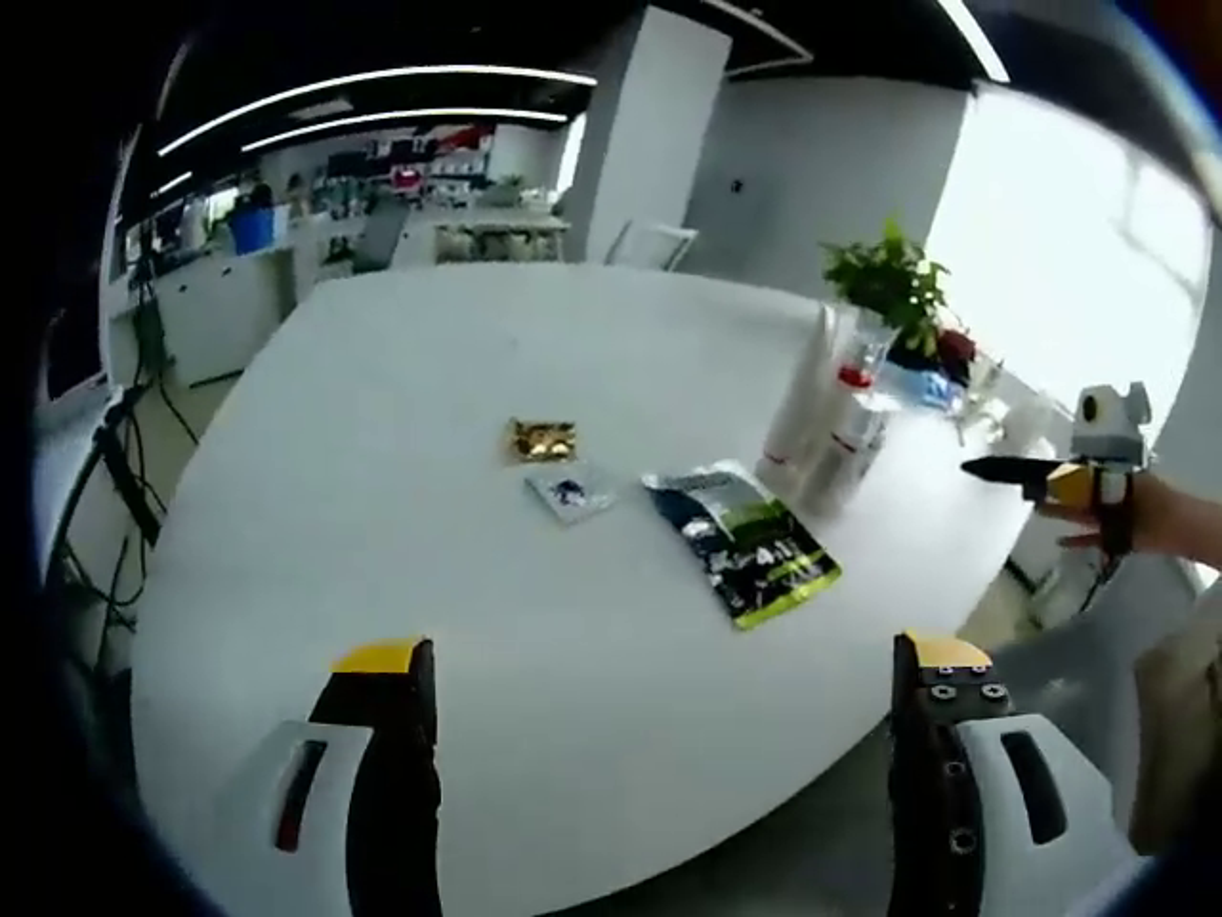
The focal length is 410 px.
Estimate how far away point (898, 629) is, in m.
0.269
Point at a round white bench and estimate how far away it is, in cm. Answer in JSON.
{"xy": [382, 440], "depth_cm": 31.7}
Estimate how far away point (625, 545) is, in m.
0.291
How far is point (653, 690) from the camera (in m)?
0.208
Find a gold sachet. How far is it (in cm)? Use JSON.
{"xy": [543, 440], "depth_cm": 36.6}
